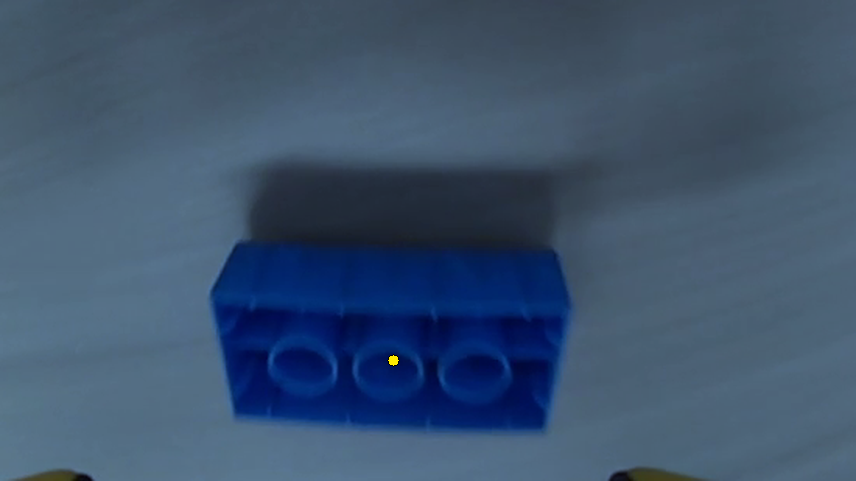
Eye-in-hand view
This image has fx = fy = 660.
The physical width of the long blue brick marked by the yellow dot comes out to 3.4 centimetres.
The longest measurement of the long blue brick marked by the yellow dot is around 6.2 centimetres.
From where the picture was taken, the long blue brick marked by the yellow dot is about 11.9 centimetres away.
